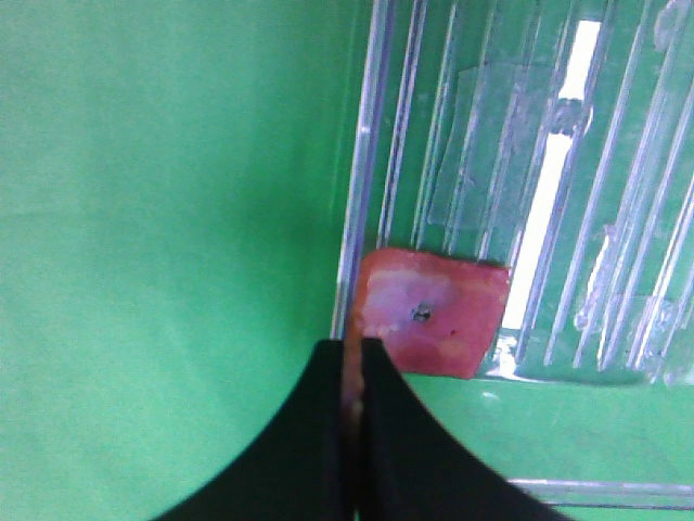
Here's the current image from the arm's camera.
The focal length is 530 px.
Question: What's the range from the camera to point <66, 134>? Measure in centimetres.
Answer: 15.4

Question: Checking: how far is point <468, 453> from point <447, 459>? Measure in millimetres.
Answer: 4

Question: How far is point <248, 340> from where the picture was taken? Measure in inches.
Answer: 7.1

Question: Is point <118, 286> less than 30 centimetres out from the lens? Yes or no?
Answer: yes

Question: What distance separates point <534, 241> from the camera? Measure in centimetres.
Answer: 17.8

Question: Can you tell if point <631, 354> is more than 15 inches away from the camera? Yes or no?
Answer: no

